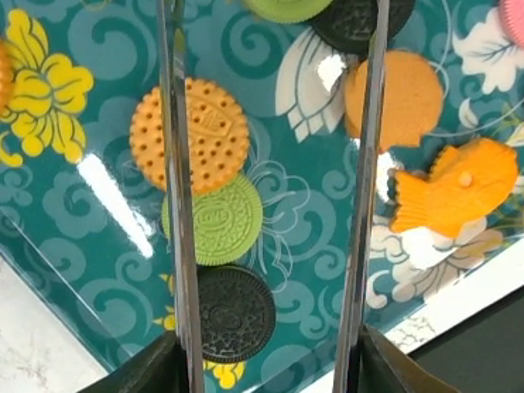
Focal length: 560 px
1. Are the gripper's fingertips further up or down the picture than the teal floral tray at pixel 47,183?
down
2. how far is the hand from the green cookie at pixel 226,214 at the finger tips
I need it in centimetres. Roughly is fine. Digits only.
11
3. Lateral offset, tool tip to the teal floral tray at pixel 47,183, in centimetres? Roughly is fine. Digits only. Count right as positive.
-10
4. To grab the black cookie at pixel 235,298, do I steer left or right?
left
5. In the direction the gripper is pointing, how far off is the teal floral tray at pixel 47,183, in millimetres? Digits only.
101
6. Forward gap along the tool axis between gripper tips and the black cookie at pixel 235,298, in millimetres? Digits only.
70
